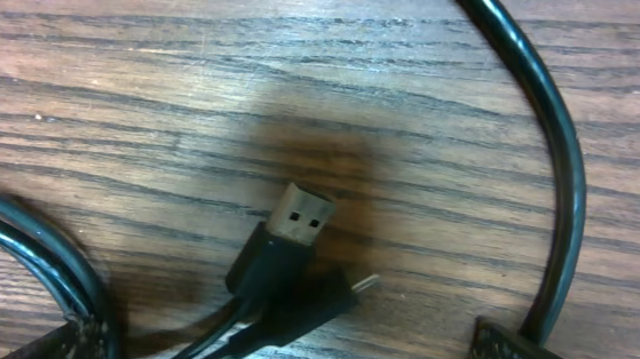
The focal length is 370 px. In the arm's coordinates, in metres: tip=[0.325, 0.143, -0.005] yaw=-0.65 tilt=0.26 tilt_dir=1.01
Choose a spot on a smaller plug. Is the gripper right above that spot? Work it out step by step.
Smaller plug: at (358, 285)
Going straight down, the gripper lands at: (294, 340)
Offset right in the picture ≈ 0.017 m
Offset up in the picture ≈ 0.014 m
Picture right, in the arm's axes = (cos(yaw), sin(yaw)) = (cos(-0.65), sin(-0.65)) = (0.796, -0.605)
Picture up, in the arm's axes = (-sin(yaw), cos(yaw)) = (0.605, 0.796)
Move = offset right × picture right + offset up × picture up = 0.017 × (0.796, -0.605) + 0.014 × (0.605, 0.796) = (0.022, 0.001) m
New position = tip + move = (0.325, 0.143) + (0.022, 0.001) = (0.347, 0.144) m
Length of the move = √(0.022² + 0.001²) = 0.022 m
Lined up (within 0.02 m)? 0.022 ≥ 0.02, so no
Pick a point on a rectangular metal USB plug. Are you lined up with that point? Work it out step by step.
Rectangular metal USB plug: at (298, 217)
Going straight down, the gripper lands at: (294, 340)
Offset right in the picture ≈ 0.001 m
Offset up in the picture ≈ 0.032 m
Picture right, in the arm's axes = (cos(yaw), sin(yaw)) = (cos(-0.65), sin(-0.65)) = (0.796, -0.605)
Picture up, in the arm's axes = (-sin(yaw), cos(yaw)) = (0.605, 0.796)
Move = offset right × picture right + offset up × picture up = 0.001 × (0.796, -0.605) + 0.032 × (0.605, 0.796) = (0.020, 0.025) m
New position = tip + move = (0.325, 0.143) + (0.020, 0.025) = (0.345, 0.168) m
Length of the move = √(0.020² + 0.025²) = 0.032 m
Lined up (within 0.02 m)? 0.032 ≥ 0.02, so no
